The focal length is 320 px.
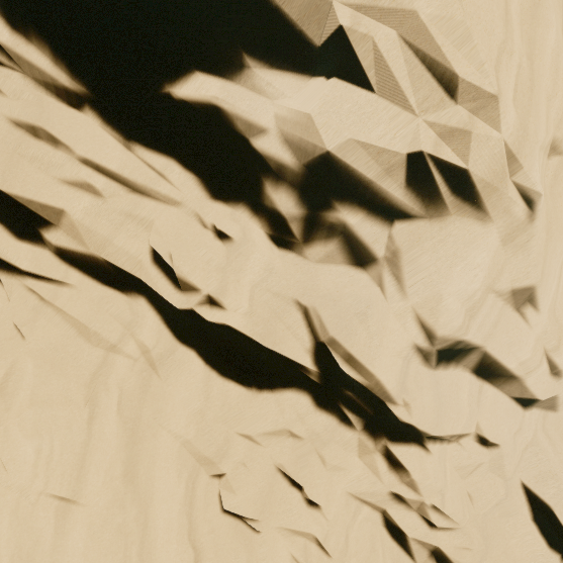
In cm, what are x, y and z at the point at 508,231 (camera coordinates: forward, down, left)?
(579, -87, -404)

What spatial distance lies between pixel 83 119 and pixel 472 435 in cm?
1115

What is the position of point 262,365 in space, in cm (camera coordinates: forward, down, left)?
(786, 207, 47)

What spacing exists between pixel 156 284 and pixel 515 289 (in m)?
7.57

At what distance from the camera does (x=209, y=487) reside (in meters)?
8.63

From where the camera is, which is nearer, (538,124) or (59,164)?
(538,124)

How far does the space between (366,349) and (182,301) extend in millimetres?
4031

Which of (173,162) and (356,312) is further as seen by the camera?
(173,162)

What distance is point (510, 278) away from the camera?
20.5 feet

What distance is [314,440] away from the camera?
7935 millimetres

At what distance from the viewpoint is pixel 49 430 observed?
24.4 feet

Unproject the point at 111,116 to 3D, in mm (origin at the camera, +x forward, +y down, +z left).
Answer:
(6682, -3313, 3429)

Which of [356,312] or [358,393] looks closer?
[356,312]

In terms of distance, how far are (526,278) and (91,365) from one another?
1010cm

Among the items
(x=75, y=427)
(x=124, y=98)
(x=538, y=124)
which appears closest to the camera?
(x=538, y=124)

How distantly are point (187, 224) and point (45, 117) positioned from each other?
3293 millimetres

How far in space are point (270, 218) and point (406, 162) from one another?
9.18ft

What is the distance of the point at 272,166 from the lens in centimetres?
609

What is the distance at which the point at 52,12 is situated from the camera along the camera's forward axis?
234 inches

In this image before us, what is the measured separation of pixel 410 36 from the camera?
15.6 ft

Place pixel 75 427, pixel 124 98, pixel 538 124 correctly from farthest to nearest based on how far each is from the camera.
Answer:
pixel 75 427 > pixel 124 98 > pixel 538 124

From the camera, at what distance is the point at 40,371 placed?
8003 mm

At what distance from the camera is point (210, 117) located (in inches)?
236
